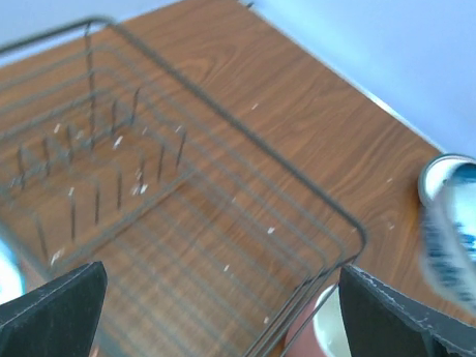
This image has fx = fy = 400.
If x were measured leftward from the right edge, which of the dish rack at pixel 89,152 and the image centre would have the higher x, the object or the centre? the object
If the image is split into two equal columns numbered 0 and 1 from the left, which holds the dish rack at pixel 89,152, column 1 or column 0? column 0
